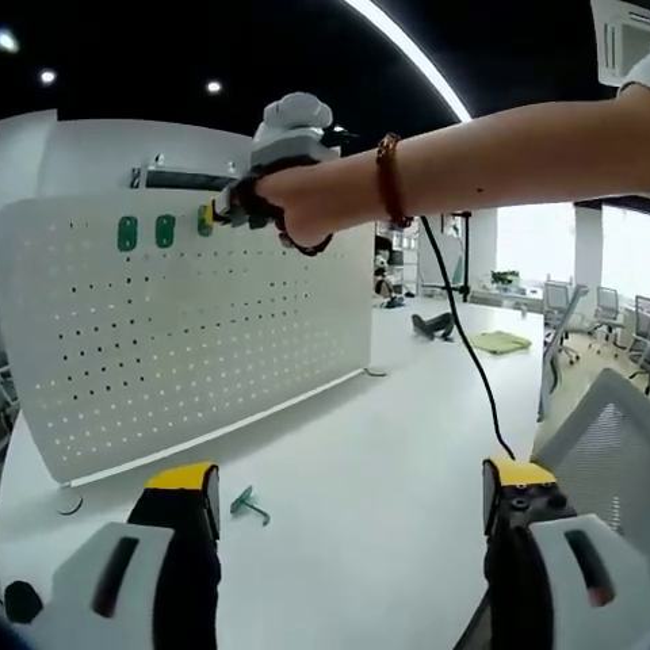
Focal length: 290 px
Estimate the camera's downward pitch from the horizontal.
13°
